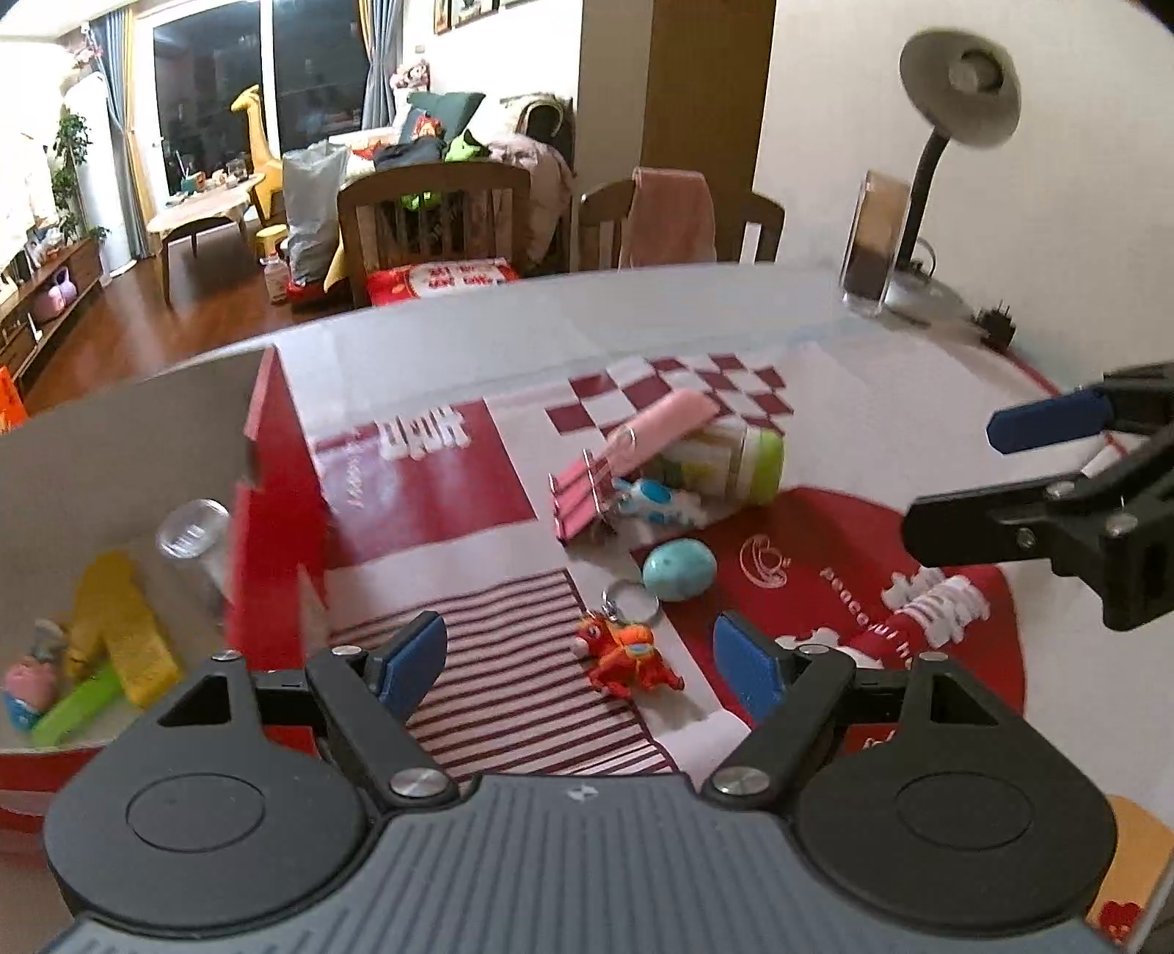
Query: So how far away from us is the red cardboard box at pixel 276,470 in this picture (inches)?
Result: 8.5 in
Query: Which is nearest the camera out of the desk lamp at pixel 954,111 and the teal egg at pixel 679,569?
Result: The teal egg
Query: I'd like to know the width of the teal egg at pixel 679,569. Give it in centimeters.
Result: 4.0 cm
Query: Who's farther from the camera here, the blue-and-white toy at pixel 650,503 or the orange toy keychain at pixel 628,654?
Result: The blue-and-white toy
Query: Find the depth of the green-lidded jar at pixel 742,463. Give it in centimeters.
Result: 29.7 cm
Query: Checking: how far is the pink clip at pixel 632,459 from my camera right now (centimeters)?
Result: 30.7 cm
